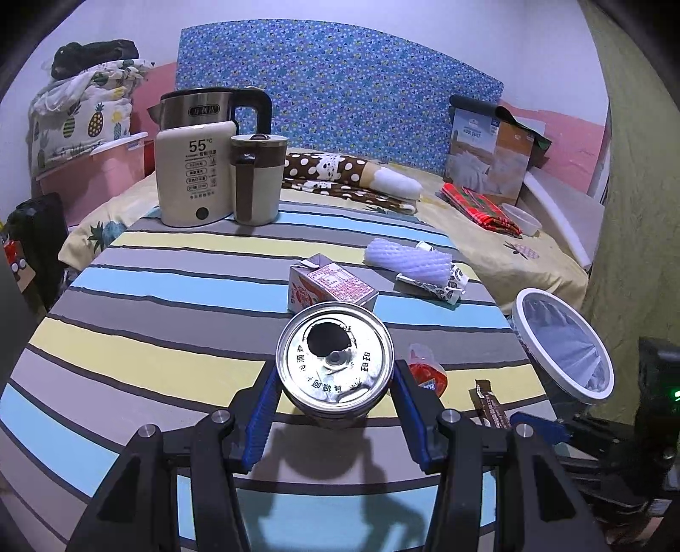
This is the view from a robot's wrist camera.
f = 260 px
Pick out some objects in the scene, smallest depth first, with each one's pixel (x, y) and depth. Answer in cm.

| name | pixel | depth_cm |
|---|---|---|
| red plastic container | [427, 373] | 17.9 |
| brown snack wrapper | [489, 408] | 17.9 |
| cardboard box | [314, 280] | 20.8 |
| beige electric kettle | [197, 127] | 26.9 |
| beige cup with lid | [257, 161] | 30.8 |
| red plaid cloth | [480, 210] | 87.5 |
| cardboard box | [488, 156] | 98.9 |

